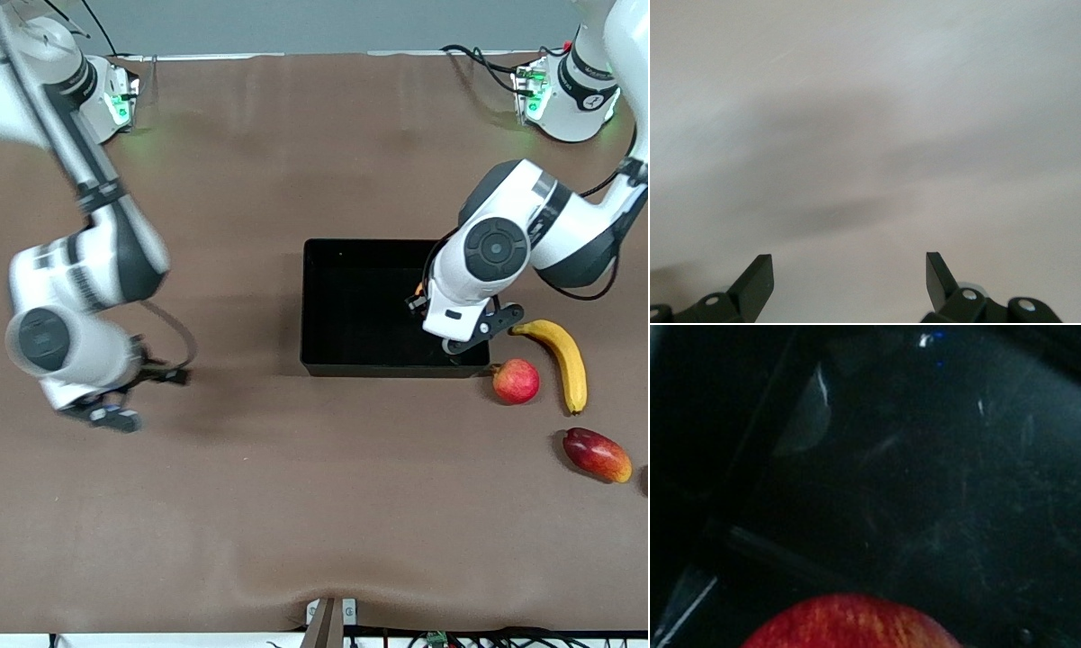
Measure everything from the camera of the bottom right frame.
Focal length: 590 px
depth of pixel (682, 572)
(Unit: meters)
The depth is 0.277 meters.
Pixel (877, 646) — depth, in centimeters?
13.0 centimeters from the camera.
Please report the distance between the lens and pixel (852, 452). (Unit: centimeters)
Pixel (852, 452) sits about 25.1 centimeters away.
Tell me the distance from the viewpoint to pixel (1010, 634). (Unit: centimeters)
Around 26.3 centimeters.
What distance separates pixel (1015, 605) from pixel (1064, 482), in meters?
My estimate is 0.060 meters.
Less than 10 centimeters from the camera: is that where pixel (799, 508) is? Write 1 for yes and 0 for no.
0
